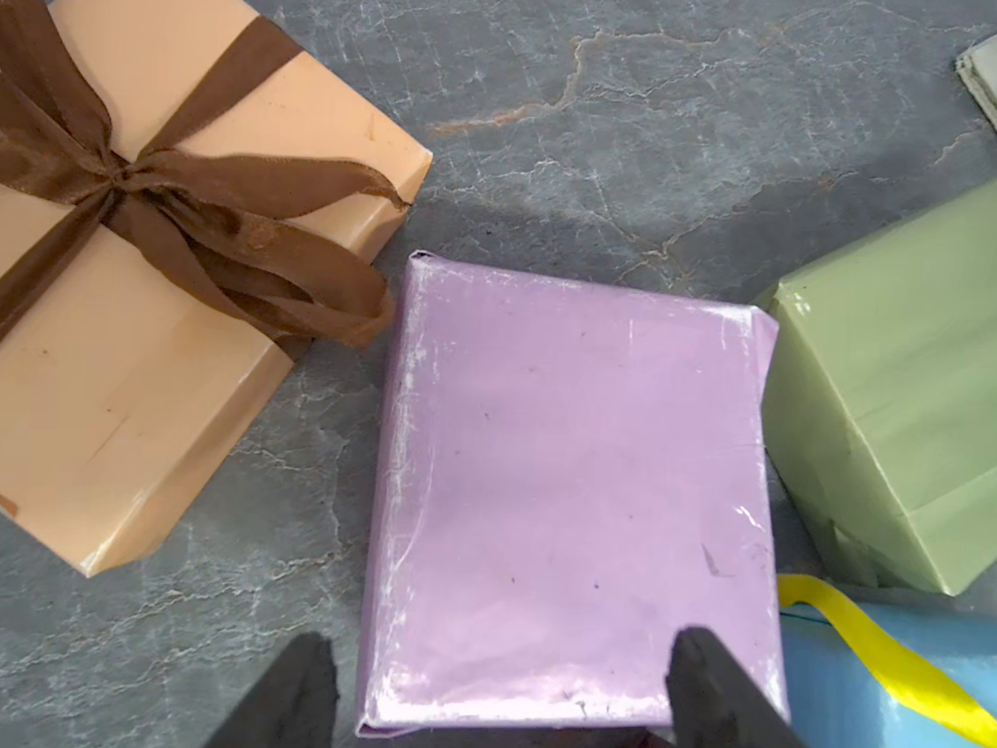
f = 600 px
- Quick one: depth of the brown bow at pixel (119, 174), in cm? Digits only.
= 18.6
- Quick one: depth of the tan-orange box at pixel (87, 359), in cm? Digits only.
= 18.0
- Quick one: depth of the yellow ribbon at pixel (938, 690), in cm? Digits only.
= 19.6
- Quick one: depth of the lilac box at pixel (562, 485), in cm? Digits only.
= 18.8
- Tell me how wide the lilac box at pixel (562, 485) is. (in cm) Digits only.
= 12.9
